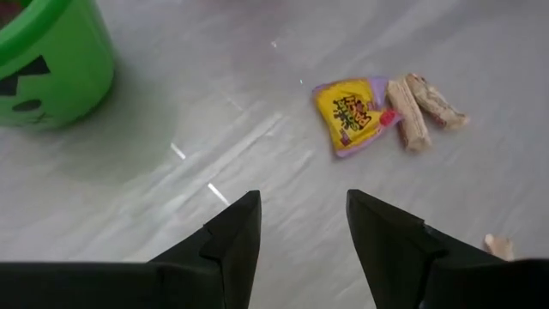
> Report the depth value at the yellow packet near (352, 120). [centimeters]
27.1 centimeters
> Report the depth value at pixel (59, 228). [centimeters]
22.3 centimeters
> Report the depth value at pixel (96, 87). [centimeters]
21.7 centimeters
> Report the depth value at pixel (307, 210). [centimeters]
26.1 centimeters
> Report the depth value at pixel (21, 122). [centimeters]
18.9 centimeters
